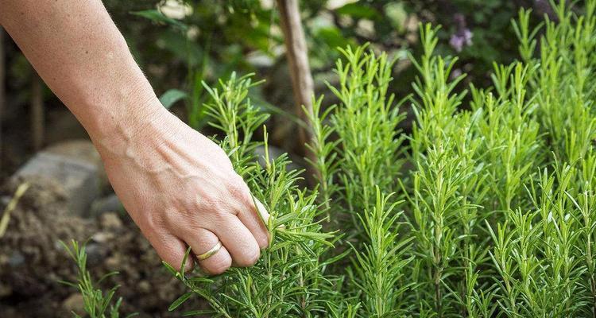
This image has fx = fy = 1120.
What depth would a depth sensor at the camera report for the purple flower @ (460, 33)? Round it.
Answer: roughly 1.4 m
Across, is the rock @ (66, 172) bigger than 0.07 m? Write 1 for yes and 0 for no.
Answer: 1
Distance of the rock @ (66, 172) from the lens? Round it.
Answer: roughly 1.8 m
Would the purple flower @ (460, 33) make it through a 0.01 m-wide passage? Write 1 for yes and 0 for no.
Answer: 0
